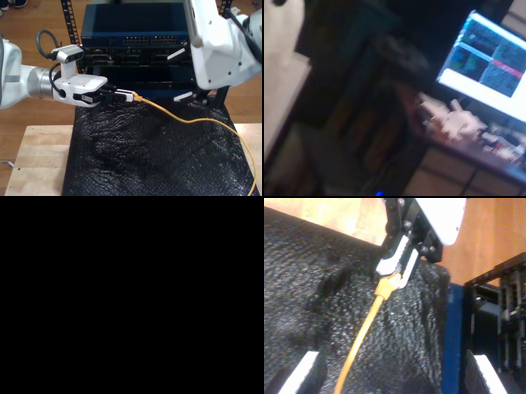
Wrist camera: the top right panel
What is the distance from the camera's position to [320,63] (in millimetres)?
2572

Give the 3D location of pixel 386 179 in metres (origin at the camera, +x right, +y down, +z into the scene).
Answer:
(-0.035, 0.326, 2.224)

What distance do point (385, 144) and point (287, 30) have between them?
47.34 inches

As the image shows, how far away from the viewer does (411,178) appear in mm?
2534

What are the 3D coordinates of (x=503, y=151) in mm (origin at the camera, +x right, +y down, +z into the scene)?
(415, 206, 2087)

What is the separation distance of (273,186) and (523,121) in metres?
1.054

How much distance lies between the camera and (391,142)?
222.8 cm

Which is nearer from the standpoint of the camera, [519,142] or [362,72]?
[519,142]

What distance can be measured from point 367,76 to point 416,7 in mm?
467

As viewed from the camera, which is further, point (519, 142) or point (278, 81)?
point (519, 142)

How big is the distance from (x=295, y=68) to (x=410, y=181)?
0.866 metres

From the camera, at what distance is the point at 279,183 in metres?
2.079

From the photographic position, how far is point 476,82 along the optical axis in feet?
7.473

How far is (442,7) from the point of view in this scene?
2.726m

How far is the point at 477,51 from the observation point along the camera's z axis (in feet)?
7.369

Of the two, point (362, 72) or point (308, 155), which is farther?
point (362, 72)

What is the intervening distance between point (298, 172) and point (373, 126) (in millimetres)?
470

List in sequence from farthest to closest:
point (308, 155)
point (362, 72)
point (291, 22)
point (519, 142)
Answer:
point (362, 72)
point (519, 142)
point (308, 155)
point (291, 22)

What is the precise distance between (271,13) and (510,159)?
124.9cm

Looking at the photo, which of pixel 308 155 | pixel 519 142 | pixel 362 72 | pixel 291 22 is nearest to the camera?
pixel 291 22

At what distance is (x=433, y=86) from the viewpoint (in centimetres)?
228.1

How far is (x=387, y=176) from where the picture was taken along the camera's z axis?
2.227 m

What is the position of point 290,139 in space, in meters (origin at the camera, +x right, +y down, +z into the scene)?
(-0.388, 0.157, 2.133)
